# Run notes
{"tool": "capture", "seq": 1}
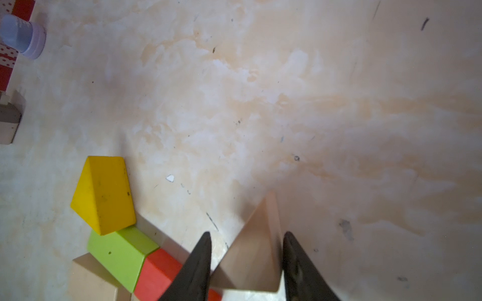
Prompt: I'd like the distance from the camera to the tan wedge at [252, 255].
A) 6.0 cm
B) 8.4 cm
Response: B

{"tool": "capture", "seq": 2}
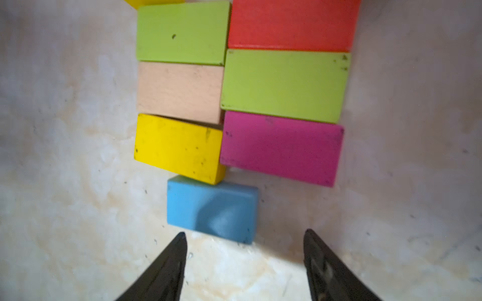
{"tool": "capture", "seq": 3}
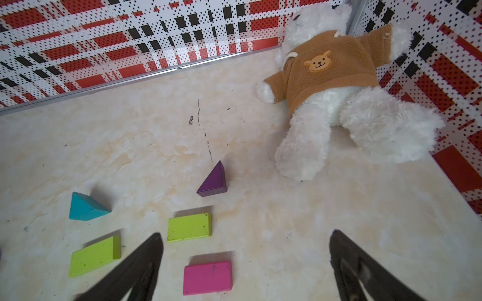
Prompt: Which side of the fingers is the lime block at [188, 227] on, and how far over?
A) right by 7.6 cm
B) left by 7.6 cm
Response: B

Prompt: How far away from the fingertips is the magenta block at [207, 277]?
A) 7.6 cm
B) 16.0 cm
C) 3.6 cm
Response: B

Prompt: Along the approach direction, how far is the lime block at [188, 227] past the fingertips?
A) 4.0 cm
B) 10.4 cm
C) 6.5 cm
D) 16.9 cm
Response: B

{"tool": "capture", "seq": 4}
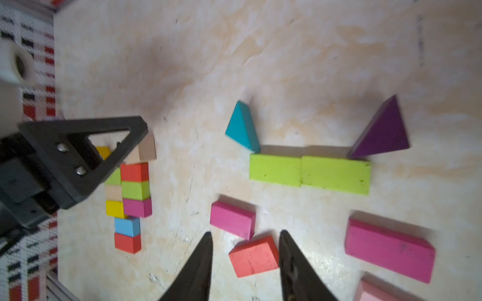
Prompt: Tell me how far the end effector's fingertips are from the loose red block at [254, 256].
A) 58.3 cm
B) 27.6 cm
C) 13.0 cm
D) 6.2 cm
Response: C

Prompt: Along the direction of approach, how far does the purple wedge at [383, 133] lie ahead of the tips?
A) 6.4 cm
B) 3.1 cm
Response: A

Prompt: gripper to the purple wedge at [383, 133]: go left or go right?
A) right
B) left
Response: A

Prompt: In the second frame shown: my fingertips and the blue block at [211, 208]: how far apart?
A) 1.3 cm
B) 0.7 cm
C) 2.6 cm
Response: C

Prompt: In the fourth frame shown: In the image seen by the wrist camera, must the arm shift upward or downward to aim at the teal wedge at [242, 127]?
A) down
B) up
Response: B

